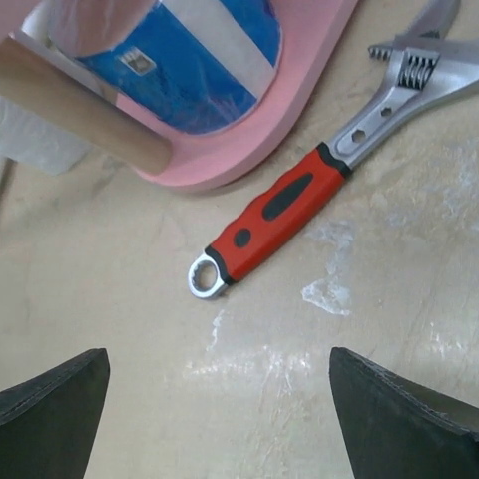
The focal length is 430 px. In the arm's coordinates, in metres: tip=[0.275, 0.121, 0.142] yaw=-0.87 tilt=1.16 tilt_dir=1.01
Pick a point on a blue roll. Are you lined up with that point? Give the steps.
Blue roll: pixel (201, 60)
Where the gripper would land if lowered straight down: (345, 367)
Gap right in the image ≈ -0.031 m
Gap up in the image ≈ 0.161 m
Image right, in the arm's axes = (cos(yaw), sin(yaw)) = (cos(-0.87), sin(-0.87)) = (0.645, -0.764)
Image up, in the arm's axes = (-sin(yaw), cos(yaw)) = (0.764, 0.645)
Move = gap right × image right + gap up × image up = -0.031 × (0.645, -0.764) + 0.161 × (0.764, 0.645) = (0.103, 0.128) m
New position = tip + move = (0.275, 0.121) + (0.103, 0.128) = (0.378, 0.249) m
Length of the move = √(0.103² + 0.128²) = 0.164 m
Lined up (within 0.02 m)? 0.164 ≥ 0.02, so no
